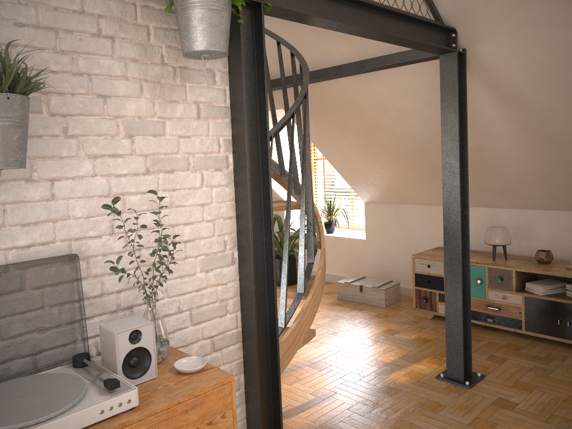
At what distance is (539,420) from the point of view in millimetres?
3032

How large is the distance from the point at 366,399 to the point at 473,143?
7.63 feet

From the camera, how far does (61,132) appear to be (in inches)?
66.0

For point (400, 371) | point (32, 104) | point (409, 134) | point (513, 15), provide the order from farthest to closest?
point (409, 134), point (400, 371), point (513, 15), point (32, 104)

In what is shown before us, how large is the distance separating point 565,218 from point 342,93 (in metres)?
2.35

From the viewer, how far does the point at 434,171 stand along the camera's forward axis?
4922 millimetres

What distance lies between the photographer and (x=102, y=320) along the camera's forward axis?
1786 millimetres

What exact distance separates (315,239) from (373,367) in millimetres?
1365

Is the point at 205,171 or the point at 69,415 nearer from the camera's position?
the point at 69,415

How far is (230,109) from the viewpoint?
7.12ft

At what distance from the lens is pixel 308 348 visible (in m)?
4.35

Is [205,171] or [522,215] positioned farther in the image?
[522,215]

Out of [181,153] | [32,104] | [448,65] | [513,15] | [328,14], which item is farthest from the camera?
[448,65]

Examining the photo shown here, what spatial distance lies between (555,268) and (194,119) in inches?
141

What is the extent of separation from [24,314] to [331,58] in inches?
128

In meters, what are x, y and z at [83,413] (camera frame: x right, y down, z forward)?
(-0.54, 0.59, 1.32)

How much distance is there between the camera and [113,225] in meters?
1.81

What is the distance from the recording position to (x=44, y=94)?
5.37 ft

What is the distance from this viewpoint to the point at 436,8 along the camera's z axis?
3300 millimetres

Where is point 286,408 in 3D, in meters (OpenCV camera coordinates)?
(0.00, 1.44, 3.32)

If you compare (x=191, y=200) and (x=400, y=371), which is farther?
(x=400, y=371)

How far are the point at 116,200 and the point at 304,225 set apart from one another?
142 cm

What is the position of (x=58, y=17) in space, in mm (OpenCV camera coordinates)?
(-764, -590, 1661)
